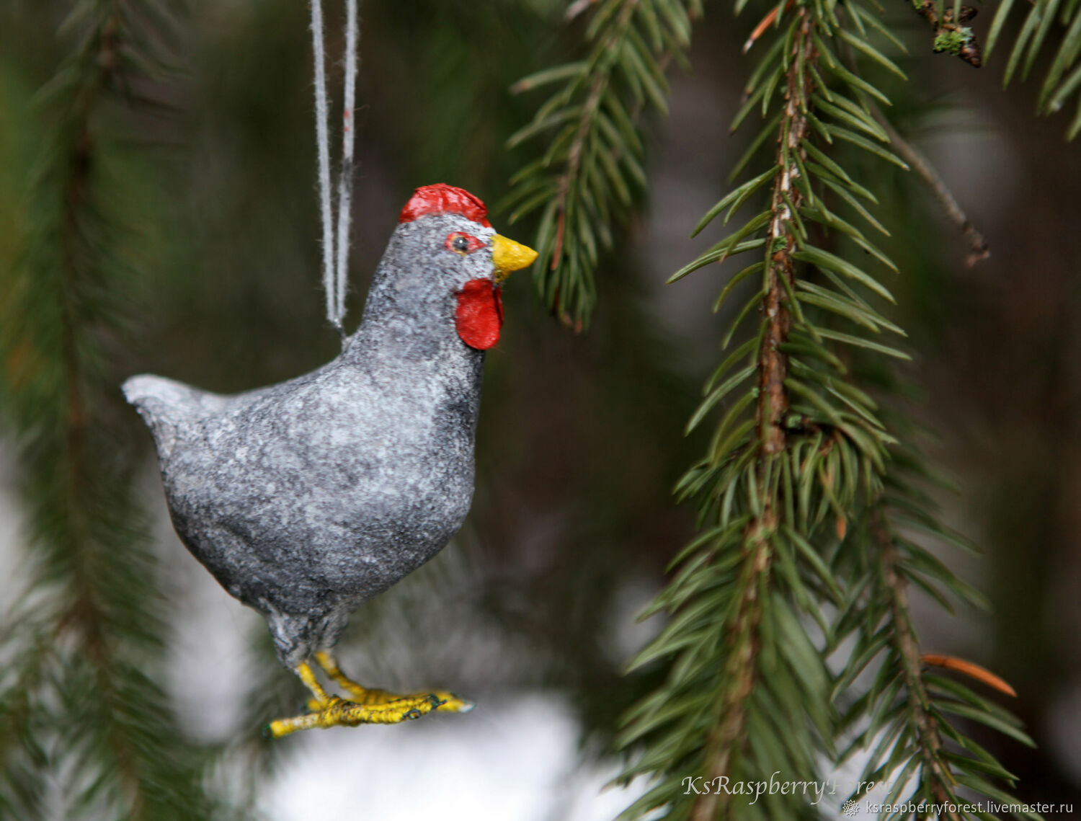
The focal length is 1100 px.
Q: Give the true size of the chicken ornament near [344, 453] along its longest axis.
A: around 3.5 inches
Q: Width of the chicken ornament near [344, 453] please.
A: around 2.2 inches
Q: Let me know the depth of the chicken ornament near [344, 453].
A: around 6.6 inches
